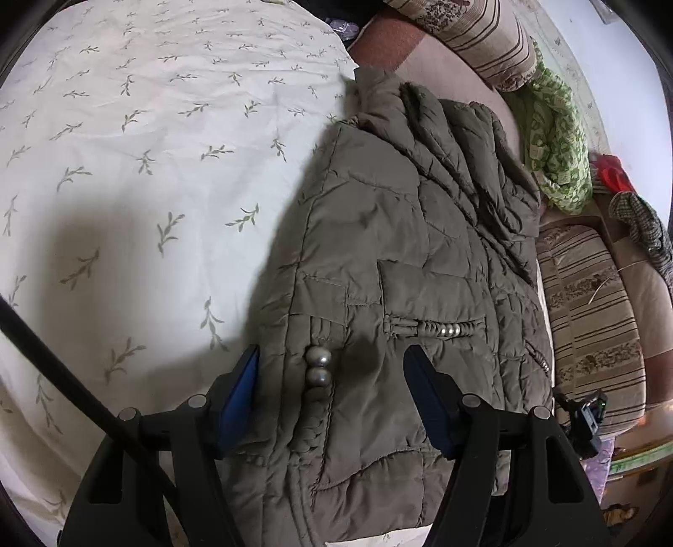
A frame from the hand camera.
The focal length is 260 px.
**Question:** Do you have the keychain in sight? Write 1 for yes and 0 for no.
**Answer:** 0

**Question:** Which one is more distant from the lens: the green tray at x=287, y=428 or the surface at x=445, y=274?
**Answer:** not found

